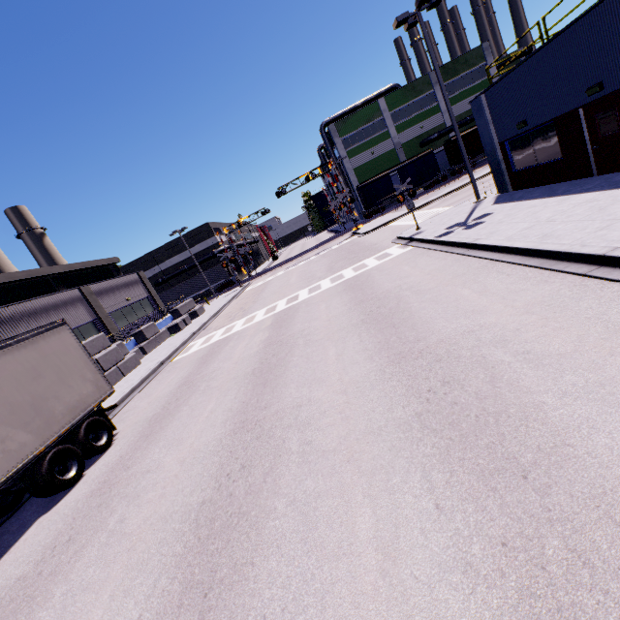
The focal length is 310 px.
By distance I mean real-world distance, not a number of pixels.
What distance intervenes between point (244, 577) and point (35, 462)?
7.35 meters

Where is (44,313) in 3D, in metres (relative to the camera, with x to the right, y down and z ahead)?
(-16.55, 0.21, 19.30)

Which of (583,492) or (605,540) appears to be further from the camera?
(583,492)

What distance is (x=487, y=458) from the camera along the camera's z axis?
3.52 m

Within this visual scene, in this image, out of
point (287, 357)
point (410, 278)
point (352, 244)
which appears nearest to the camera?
point (287, 357)

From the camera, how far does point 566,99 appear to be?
36.8 ft

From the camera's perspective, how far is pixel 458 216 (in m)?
16.3

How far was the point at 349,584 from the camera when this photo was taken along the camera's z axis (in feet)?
9.80

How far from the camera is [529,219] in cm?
1015

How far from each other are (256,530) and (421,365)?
3.77 meters

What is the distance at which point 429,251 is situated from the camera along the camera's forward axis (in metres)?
13.5

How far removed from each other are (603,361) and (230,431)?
6565 mm

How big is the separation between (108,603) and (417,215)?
28.7 m

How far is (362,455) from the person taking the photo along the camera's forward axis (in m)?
4.42

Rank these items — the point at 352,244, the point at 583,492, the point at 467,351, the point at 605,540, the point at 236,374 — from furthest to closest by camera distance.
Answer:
the point at 352,244
the point at 236,374
the point at 467,351
the point at 583,492
the point at 605,540

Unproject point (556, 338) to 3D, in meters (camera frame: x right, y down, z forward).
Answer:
(3.82, 0.44, 4.80)

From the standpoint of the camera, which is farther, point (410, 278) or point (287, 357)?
point (410, 278)

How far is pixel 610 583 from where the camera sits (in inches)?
87.4

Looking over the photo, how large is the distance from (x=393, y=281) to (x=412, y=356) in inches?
234

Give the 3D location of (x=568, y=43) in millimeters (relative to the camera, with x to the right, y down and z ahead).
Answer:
(8569, -8858, 10289)

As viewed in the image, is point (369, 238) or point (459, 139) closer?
point (459, 139)

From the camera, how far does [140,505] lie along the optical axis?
583cm

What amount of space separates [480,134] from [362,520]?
18995 mm
